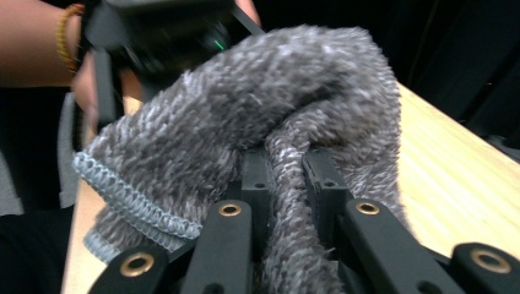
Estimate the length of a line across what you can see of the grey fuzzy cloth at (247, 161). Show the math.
Physical size: about 11.7 cm
Edge pixels: (75, 167), (397, 156)
Size in pixels = sqrt((397 - 75)^2 + (167 - 156)^2) = 322 px
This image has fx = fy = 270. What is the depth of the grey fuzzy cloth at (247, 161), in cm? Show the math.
Depth = focal length * physical size / size in pixels = 270 * 11.7 / 322 = 9.8 cm
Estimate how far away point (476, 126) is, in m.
1.430
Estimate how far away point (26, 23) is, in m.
0.220
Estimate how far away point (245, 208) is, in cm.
6.8
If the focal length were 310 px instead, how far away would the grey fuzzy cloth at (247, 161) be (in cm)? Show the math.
Depth = focal length * physical size / size in pixels = 310 * 11.7 / 322 = 11.3 cm
